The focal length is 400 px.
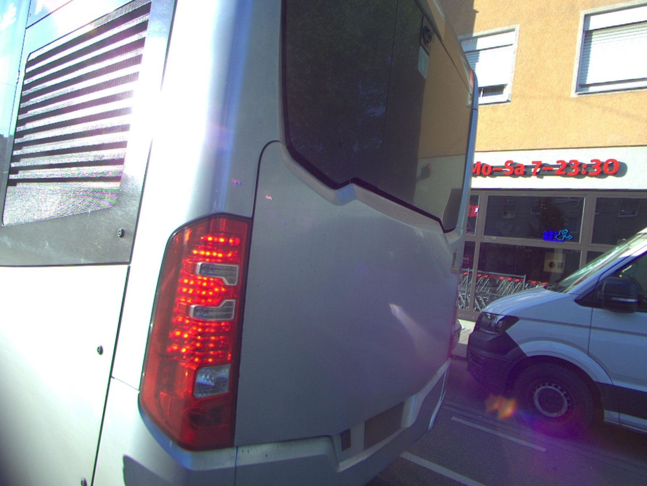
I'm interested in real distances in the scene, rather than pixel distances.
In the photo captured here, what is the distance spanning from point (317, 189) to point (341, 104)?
1.04 feet

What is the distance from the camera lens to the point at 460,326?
2.91 meters

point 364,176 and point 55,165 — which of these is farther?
point 55,165

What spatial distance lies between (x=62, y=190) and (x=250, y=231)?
3.54 ft

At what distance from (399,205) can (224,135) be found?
1200mm

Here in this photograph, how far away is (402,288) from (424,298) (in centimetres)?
36

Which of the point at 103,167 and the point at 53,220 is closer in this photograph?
the point at 103,167

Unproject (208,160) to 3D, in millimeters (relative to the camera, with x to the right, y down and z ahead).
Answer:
(-337, -231, 1174)

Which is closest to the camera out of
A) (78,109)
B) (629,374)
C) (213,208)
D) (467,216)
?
(213,208)

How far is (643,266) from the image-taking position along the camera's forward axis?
3.76 m

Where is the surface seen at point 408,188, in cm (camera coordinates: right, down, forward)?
(42, -26, 197)

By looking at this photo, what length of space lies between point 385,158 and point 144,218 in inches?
40.6

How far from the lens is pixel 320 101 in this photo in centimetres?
140

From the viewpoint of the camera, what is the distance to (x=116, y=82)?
1476mm

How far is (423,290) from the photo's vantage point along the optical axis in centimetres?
216

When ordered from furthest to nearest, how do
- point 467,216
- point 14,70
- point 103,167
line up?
point 467,216, point 14,70, point 103,167

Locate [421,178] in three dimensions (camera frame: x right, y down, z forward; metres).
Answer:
(0.50, -0.32, 2.06)

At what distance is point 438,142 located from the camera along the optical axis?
2.28m

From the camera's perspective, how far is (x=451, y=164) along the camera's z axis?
8.21ft

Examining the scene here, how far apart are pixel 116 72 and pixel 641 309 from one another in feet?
14.5

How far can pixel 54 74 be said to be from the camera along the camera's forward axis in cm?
189

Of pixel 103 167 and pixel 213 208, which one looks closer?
pixel 213 208

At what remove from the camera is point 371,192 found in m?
1.64
